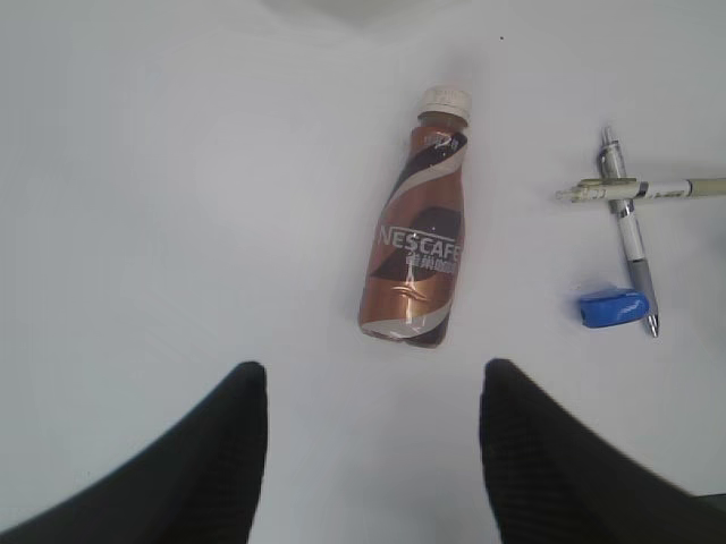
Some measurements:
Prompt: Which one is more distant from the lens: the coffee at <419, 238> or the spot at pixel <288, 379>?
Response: spot at pixel <288, 379>

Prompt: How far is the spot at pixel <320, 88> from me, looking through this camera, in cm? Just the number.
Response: 39.3

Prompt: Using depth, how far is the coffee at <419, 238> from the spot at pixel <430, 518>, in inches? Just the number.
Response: 7.9

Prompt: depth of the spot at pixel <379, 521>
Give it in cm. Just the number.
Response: 38.8

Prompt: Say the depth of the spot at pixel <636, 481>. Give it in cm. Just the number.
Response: 7.6

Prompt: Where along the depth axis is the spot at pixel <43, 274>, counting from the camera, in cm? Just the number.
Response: 38.7

